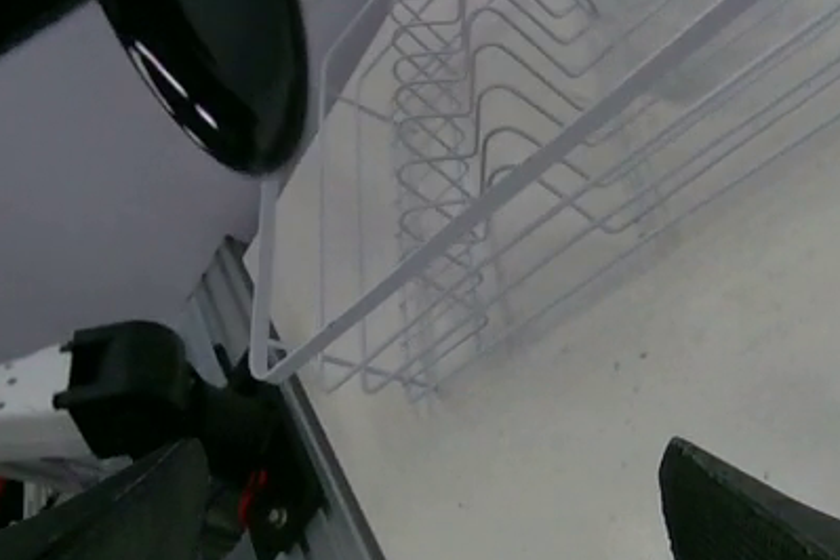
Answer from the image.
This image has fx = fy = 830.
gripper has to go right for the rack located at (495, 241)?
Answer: Yes.
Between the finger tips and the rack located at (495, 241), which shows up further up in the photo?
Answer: The rack located at (495, 241).
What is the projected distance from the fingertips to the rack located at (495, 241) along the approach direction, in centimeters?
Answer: About 28.2 cm.
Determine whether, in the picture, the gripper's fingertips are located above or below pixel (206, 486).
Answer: Above.
